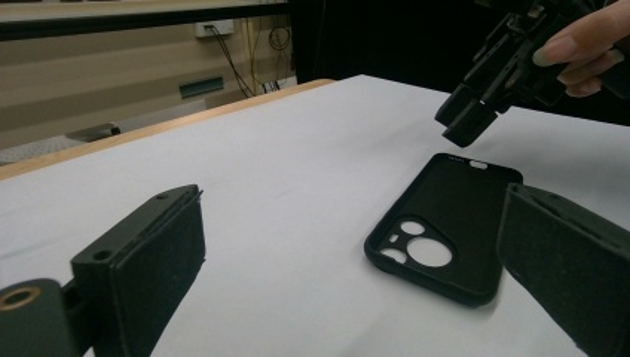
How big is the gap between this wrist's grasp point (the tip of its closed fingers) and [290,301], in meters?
0.098

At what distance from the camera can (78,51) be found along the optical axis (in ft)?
3.729

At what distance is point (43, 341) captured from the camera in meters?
0.045

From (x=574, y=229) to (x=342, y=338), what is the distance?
0.126m

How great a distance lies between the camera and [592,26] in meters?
0.204

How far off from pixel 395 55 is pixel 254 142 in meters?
1.046

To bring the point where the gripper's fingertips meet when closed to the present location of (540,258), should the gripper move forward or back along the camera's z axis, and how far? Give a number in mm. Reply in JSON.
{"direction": "back", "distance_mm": 36}

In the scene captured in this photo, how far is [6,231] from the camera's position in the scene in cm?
24.5

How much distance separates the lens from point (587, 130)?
0.370m

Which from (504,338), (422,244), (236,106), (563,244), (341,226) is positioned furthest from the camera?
(236,106)

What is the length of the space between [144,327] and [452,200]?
9.61 inches

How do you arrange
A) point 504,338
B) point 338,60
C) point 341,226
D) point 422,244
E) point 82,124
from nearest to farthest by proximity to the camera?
1. point 504,338
2. point 422,244
3. point 341,226
4. point 82,124
5. point 338,60

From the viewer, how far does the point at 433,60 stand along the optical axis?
1.116 metres

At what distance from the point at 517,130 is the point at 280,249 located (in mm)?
324

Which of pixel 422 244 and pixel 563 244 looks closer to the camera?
pixel 563 244

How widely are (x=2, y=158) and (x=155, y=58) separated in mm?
906

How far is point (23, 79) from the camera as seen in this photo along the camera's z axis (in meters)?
1.068

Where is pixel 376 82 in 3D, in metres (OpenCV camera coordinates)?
(0.108, -0.170, 0.573)

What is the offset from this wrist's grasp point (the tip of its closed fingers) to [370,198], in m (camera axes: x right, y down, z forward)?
(0.036, 0.010, 0.157)

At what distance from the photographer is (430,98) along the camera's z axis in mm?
489

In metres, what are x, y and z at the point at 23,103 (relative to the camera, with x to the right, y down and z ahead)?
(-0.999, -0.255, 1.090)

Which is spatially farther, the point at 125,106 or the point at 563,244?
the point at 125,106

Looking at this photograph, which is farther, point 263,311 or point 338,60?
point 338,60

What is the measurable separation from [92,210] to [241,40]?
1.440m

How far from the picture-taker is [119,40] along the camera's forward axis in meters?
1.207

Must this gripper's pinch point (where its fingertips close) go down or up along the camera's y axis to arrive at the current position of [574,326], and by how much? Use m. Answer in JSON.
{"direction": "down", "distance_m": 0.025}

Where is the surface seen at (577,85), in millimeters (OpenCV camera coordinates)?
(199, -70, 243)
